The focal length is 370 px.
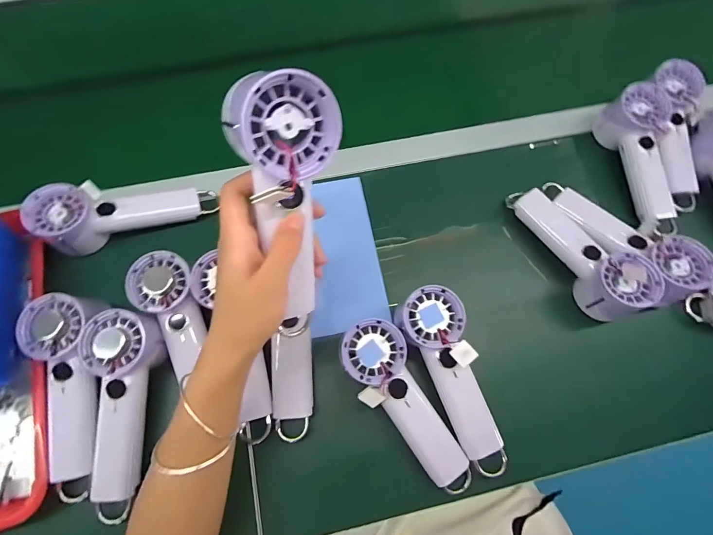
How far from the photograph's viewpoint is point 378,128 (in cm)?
77.4

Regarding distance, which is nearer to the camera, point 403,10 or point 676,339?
point 676,339

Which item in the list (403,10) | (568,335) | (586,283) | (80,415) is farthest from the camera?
(403,10)

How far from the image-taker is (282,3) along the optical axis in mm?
680

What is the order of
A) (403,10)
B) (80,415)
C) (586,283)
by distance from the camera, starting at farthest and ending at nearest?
1. (403,10)
2. (586,283)
3. (80,415)

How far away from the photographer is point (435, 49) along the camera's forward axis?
69.3 centimetres

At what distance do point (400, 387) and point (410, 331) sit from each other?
0.06 metres

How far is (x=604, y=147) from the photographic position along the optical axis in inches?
19.99

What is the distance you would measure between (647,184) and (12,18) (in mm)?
1080

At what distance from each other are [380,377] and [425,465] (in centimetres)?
9.9

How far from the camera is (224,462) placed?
0.33 meters

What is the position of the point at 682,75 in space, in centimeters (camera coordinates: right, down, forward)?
(43.4, -25.5, 49.0)

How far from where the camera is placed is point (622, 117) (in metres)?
0.48

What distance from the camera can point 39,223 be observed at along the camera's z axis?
408 millimetres

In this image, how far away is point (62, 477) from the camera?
359 mm

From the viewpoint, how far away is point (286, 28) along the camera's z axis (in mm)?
702

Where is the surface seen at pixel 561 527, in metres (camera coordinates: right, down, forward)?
(0.272, 0.344, 0.488)

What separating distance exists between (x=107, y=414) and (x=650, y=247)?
0.60 metres

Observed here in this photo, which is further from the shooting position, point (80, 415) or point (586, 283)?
point (586, 283)

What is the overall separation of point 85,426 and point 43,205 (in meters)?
0.25

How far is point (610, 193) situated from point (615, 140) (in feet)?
0.24

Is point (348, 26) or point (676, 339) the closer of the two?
point (676, 339)

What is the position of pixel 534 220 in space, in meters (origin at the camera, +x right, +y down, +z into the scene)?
(0.216, -0.057, 0.449)
